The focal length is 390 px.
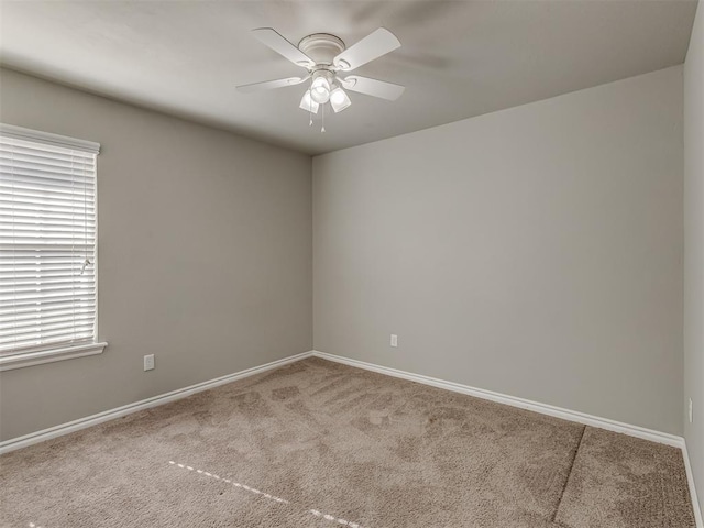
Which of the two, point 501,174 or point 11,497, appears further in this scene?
point 501,174

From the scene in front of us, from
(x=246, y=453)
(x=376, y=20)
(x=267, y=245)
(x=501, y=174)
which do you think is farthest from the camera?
(x=267, y=245)

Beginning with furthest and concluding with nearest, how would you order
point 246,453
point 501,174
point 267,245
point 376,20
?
1. point 267,245
2. point 501,174
3. point 246,453
4. point 376,20

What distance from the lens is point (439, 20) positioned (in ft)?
6.23

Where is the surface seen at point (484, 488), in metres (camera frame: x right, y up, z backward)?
(0.70, -1.19, -2.04)

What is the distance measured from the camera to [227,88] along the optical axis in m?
2.68

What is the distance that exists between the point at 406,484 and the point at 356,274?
2.34 metres

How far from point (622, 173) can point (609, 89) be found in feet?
1.90

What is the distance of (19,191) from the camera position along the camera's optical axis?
2449 mm

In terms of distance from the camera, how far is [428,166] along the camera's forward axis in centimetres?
357

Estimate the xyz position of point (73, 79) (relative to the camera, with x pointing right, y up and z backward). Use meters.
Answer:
(-1.83, 1.21, -2.54)

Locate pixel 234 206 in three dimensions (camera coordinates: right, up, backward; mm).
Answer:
(-1130, 557, -3717)

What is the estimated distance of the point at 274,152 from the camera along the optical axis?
161 inches

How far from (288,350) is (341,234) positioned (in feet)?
4.63

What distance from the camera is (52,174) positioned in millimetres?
2594

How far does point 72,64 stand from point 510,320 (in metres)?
3.50

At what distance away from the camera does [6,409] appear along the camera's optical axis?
7.91 feet

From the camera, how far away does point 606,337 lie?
105 inches

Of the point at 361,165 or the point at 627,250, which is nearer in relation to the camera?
the point at 627,250

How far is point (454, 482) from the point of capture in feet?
6.90

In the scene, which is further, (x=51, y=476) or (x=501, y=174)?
(x=501, y=174)

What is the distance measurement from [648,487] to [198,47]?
3.40 meters

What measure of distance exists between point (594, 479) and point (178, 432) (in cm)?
260
